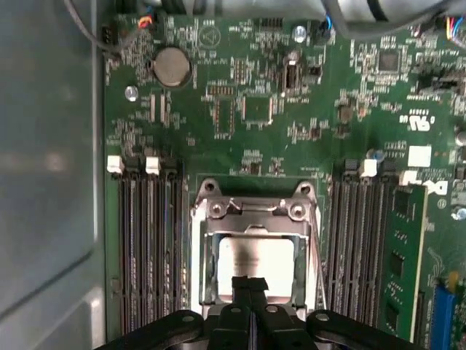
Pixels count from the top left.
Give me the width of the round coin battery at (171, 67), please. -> Maybe 0.020 m.
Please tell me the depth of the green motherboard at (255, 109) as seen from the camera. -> Close to 0.168 m.
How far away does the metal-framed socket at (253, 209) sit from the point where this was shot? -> Roughly 0.167 m from the viewpoint.
